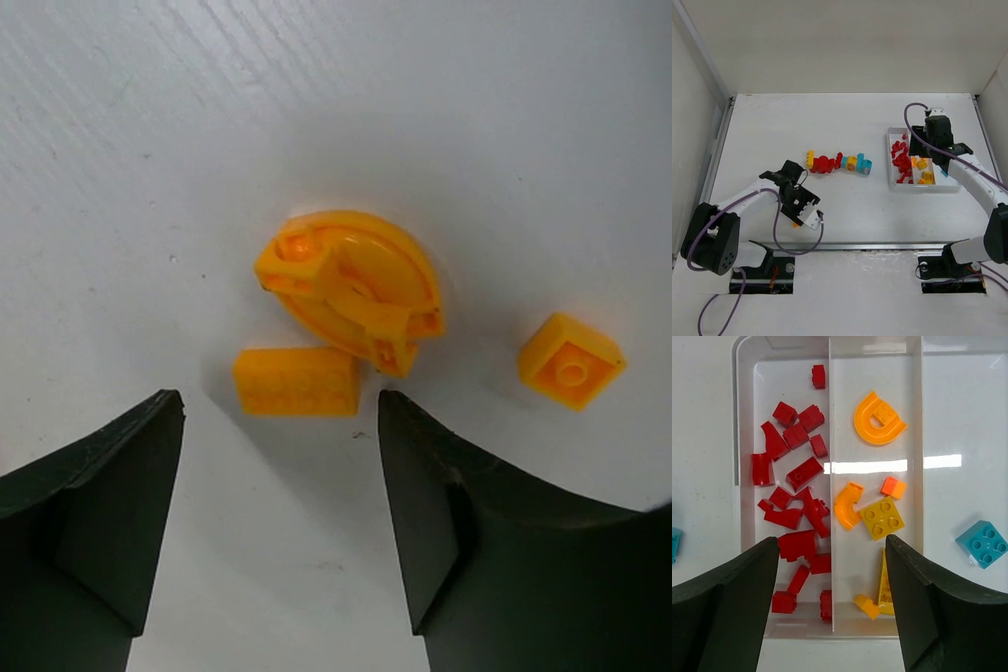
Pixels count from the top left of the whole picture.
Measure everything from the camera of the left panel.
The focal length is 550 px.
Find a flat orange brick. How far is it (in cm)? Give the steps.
Pixel: (294, 381)
Opposite edges: (234, 381), (360, 381)
Apparent span = 360 − 234 = 126 px
True span ≈ 3.4 cm
Distance = focal length × true span / apparent span = 550 × 3.4 / 126 = 14.8 cm
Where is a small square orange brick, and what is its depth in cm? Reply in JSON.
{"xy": [570, 360], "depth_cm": 12.0}
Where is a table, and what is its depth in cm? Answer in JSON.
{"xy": [56, 140], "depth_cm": 13.1}
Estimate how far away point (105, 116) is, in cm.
12.5
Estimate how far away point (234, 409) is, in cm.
16.4
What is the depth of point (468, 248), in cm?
12.3
